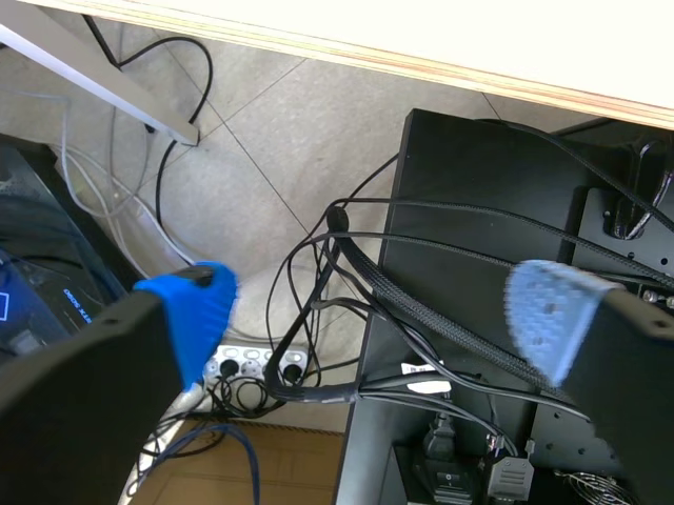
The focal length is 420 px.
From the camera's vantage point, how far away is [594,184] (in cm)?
35.9

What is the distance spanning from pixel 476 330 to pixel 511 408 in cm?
8.0

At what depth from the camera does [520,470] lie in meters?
0.317

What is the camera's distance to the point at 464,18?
4.57 inches

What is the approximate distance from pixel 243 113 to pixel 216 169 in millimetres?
127

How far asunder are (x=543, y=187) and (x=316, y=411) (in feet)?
2.330

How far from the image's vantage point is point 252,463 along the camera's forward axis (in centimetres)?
60.8

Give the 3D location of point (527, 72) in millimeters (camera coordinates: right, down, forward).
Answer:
(54, -55, 118)

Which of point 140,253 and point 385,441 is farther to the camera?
point 140,253

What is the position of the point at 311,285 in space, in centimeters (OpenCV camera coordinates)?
(-6.0, 5.1, 86.1)

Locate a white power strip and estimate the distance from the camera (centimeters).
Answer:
(254, 363), 87.0 centimeters

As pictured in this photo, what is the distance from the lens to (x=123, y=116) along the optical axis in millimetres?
821

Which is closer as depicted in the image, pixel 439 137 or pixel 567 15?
pixel 567 15

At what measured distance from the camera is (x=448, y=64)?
118 millimetres

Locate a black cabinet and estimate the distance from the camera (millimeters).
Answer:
(474,179), 357 millimeters

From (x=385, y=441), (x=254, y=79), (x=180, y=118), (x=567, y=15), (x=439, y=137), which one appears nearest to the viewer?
(x=567, y=15)

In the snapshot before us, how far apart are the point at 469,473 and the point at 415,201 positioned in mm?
230

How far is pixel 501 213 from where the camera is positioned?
10.95 inches

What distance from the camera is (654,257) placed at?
0.357 metres
